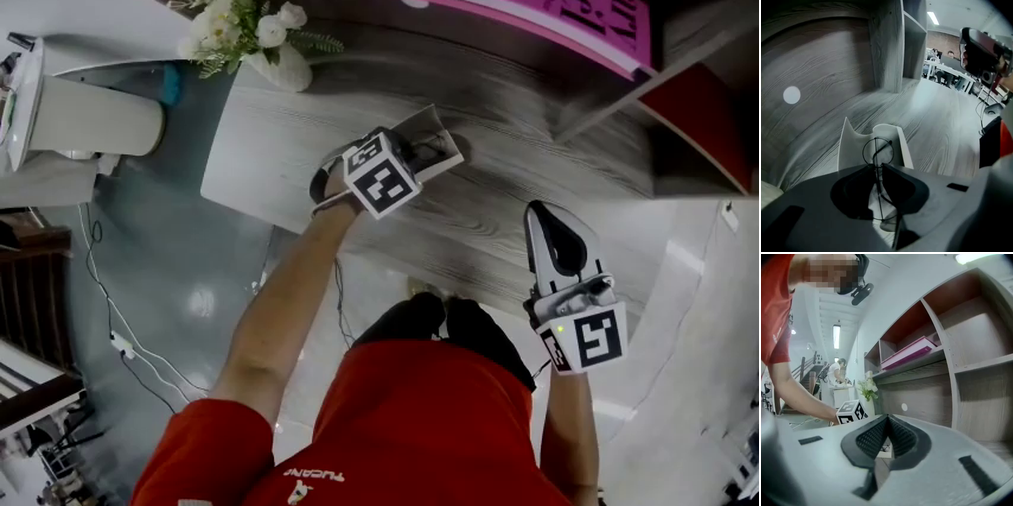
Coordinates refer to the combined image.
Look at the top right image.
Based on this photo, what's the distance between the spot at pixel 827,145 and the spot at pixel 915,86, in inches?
16.3 in
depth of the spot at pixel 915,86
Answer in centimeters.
33.0 cm
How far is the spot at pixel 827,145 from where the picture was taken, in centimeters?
13.7 cm
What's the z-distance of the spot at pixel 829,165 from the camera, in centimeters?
11.1 cm
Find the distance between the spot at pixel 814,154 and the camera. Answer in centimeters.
11.9 cm
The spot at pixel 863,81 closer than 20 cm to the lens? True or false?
false
